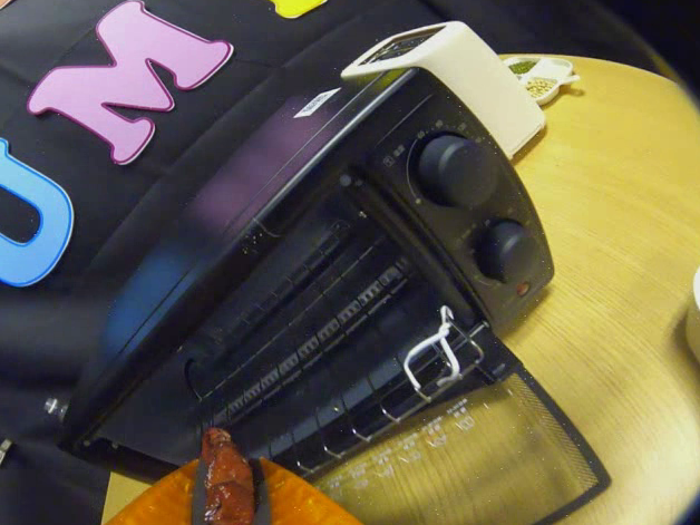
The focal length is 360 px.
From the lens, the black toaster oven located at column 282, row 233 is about 15.1 centimeters away.
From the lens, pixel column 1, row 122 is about 43.3 centimeters away.
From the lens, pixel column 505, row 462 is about 17.6 centimeters away.
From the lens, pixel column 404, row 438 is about 23.4 centimeters away.
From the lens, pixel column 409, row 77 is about 14.1 centimeters away.
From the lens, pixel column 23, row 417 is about 58.4 centimeters away.
